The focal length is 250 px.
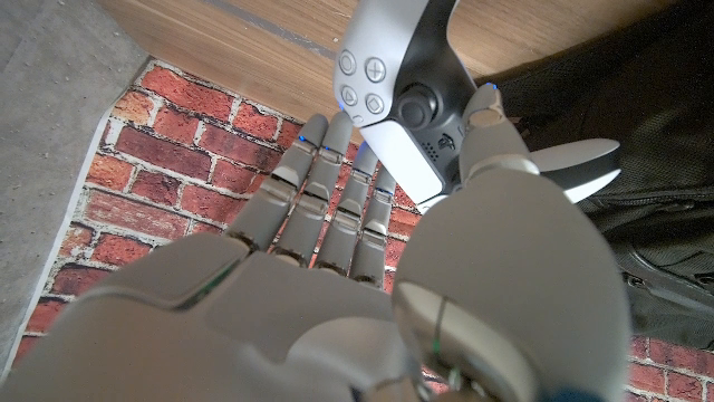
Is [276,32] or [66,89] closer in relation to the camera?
[276,32]

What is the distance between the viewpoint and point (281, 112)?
1.853ft

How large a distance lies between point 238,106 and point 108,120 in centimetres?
24.2

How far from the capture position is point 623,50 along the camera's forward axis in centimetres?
19.4

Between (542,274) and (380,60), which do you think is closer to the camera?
(542,274)

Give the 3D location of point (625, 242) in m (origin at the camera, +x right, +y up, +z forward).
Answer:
(0.212, -0.025, 0.199)

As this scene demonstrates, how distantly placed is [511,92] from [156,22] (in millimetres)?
541

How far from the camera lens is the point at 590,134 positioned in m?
0.200

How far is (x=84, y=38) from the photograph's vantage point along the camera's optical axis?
411 mm

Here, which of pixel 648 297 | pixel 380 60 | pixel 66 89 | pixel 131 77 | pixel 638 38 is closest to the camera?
pixel 380 60

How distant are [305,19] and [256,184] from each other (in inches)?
15.03

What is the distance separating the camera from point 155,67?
1.729ft

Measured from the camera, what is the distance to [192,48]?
439 mm

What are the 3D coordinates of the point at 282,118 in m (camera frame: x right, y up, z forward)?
(-0.189, 0.202, 0.599)

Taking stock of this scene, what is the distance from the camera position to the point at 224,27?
0.355 metres

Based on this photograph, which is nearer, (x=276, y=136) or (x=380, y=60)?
(x=380, y=60)

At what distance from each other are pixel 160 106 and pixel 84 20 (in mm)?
153

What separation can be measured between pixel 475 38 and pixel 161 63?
0.629 m

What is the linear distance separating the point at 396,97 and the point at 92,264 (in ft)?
2.329

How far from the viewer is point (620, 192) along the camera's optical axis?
0.185 m

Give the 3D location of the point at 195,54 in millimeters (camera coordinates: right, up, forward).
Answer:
(-302, 262, 452)

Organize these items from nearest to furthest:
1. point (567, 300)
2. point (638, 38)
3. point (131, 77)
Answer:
point (567, 300)
point (638, 38)
point (131, 77)

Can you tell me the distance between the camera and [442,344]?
4.4 centimetres
